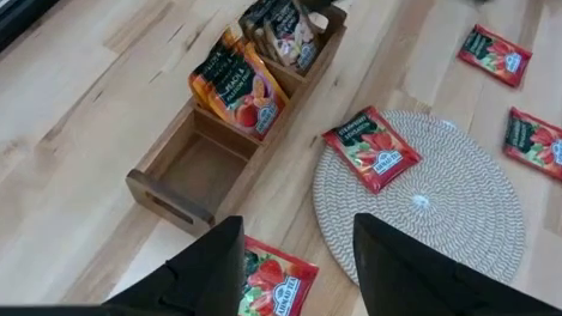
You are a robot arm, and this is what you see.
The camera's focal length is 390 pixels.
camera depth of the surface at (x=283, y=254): 32.3 cm
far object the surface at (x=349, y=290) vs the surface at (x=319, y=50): The surface at (x=319, y=50)
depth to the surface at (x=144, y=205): 31.7 cm
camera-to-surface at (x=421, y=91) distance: 42.6 cm
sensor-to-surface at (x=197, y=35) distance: 41.3 cm
